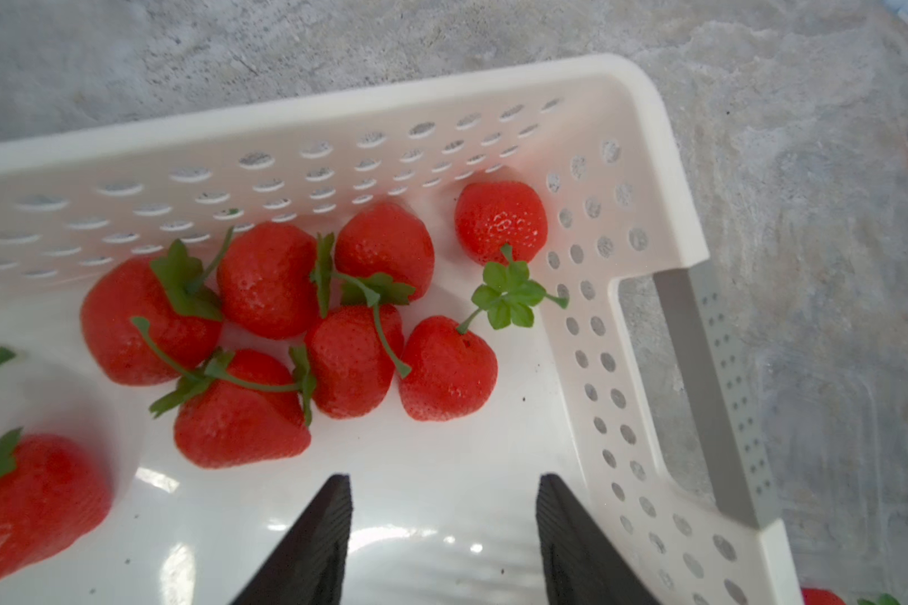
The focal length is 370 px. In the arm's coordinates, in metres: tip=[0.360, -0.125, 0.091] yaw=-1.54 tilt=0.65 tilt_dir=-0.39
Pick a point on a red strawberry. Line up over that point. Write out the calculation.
Red strawberry: at (448, 385)
Where the gripper would land: (396, 419)
Gap right in the image ~ 0.013 m
Gap up in the image ~ 0.019 m
Image right, in the arm's axes = (cos(yaw), sin(yaw)) = (cos(-1.54), sin(-1.54)) = (0.031, -1.000)
Image up, in the arm's axes = (-sin(yaw), cos(yaw)) = (1.000, 0.031)
Move = gap right * image right + gap up * image up = 0.013 * (0.031, -1.000) + 0.019 * (1.000, 0.031) = (0.019, -0.012) m
New position = tip + move = (0.360, -0.125) + (0.019, -0.012) = (0.379, -0.137) m
Length of the move = sqrt(0.019**2 + (-0.012)**2) = 0.022 m
Lined up to begin with (within 0.02 m)? 0.022 >= 0.02, so no
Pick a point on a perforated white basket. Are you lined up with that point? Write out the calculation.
Perforated white basket: at (42, 210)
Where the gripper would land: (396, 419)
Gap right in the image ~ -0.094 m
Gap up in the image ~ 0.065 m
Image right, in the arm's axes = (cos(yaw), sin(yaw)) = (cos(-1.54), sin(-1.54)) = (0.031, -1.000)
Image up, in the arm's axes = (-sin(yaw), cos(yaw)) = (1.000, 0.031)
Move = gap right * image right + gap up * image up = -0.094 * (0.031, -1.000) + 0.065 * (1.000, 0.031) = (0.062, 0.096) m
New position = tip + move = (0.360, -0.125) + (0.062, 0.096) = (0.422, -0.029) m
Length of the move = sqrt(0.062**2 + 0.096**2) = 0.114 m
Lined up (within 0.02 m)? 0.114 >= 0.02, so no
